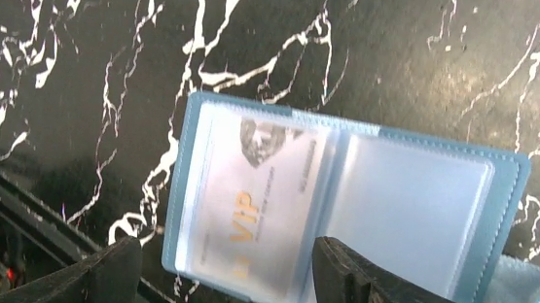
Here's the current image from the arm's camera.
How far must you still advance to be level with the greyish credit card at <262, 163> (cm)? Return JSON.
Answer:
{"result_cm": 5}
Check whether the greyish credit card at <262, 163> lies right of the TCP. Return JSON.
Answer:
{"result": true}
